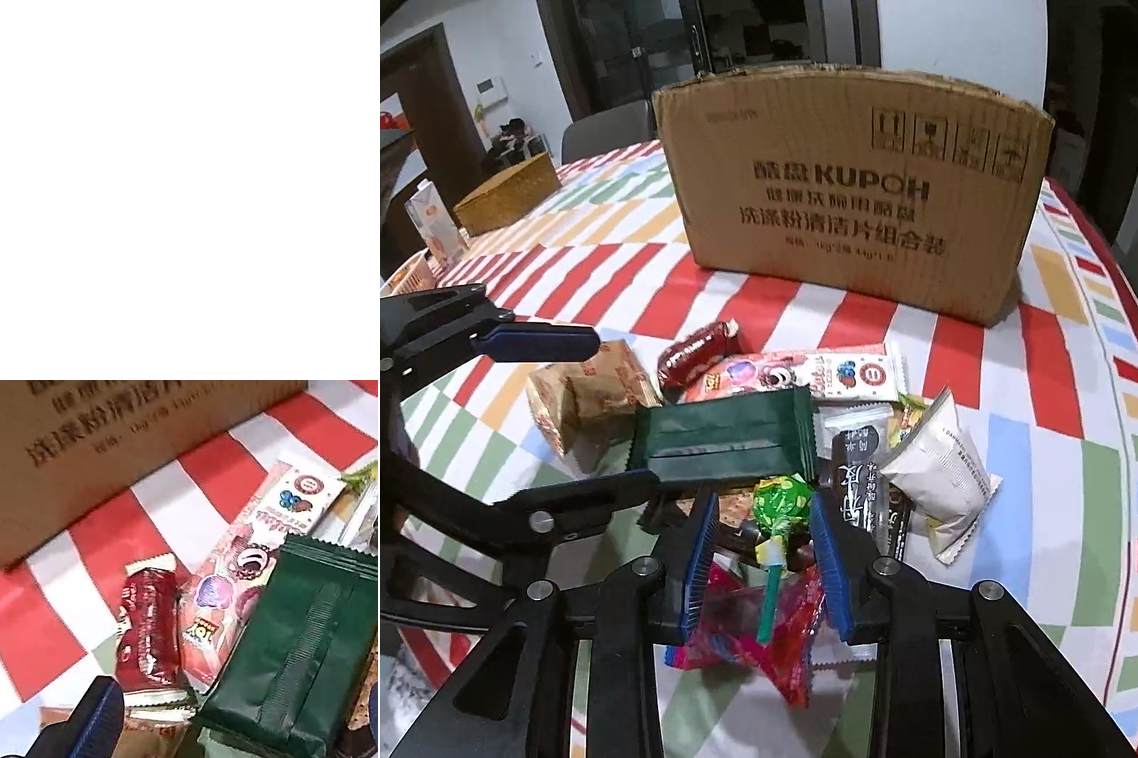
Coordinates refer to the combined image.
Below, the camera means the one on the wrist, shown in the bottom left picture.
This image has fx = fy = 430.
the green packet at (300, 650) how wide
approx. 45 millimeters
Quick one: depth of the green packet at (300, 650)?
approx. 149 millimeters
